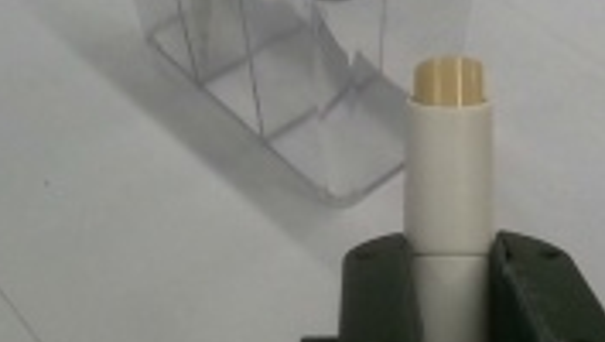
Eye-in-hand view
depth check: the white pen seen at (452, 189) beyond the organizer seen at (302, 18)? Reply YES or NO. NO
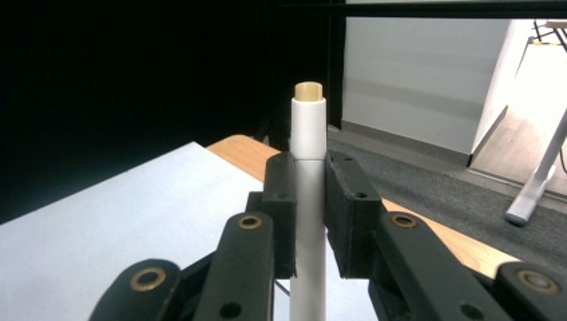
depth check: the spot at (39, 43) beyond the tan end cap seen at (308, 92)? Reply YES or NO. YES
